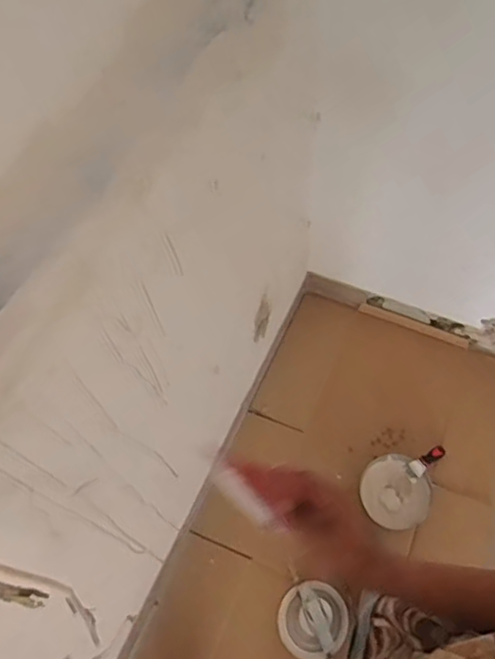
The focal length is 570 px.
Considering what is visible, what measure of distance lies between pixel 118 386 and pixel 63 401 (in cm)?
12.8

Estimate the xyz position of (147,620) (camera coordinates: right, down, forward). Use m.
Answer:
(-0.228, 0.682, 1.418)

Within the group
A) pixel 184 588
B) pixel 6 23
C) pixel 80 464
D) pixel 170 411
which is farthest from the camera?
pixel 184 588

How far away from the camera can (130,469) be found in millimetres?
1010

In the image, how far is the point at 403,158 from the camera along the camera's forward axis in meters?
1.366

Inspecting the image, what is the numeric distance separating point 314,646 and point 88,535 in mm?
642

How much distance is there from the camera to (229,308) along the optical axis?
4.006 ft

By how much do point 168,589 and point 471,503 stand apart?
2.635 feet

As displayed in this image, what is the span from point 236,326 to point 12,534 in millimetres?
651

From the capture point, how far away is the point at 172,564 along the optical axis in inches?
57.77

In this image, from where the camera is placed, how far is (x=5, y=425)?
62.2cm

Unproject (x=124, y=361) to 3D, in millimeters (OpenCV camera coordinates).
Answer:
(-169, 43, 825)

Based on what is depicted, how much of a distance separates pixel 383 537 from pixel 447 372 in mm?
561

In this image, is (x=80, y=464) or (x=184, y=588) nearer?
(x=80, y=464)

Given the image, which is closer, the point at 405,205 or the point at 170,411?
the point at 170,411

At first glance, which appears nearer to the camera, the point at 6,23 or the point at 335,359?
the point at 6,23

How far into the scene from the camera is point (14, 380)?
23.64 inches

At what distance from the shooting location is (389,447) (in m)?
1.603

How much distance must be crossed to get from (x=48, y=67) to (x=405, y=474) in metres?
1.290

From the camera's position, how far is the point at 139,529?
1143 millimetres

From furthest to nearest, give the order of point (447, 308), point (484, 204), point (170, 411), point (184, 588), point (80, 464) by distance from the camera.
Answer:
point (447, 308), point (184, 588), point (484, 204), point (170, 411), point (80, 464)

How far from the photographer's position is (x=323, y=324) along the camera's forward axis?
1.746 m

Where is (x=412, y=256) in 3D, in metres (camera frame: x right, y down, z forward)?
(0.470, -0.207, 1.562)
